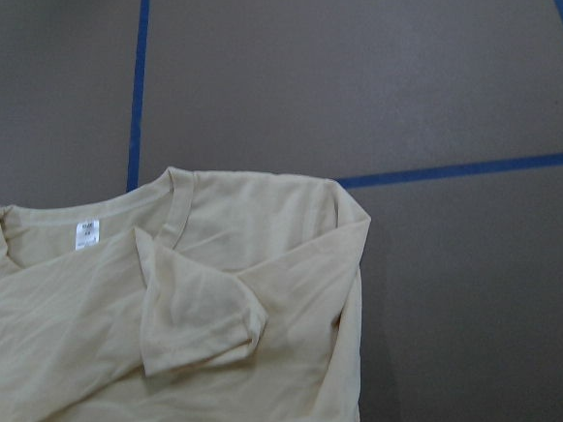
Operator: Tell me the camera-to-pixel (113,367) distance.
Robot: It's about 32.1 centimeters away.
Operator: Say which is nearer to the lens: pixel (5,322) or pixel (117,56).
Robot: Pixel (5,322) is the nearer one.
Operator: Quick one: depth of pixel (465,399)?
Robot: Looks like 29.1 centimeters.
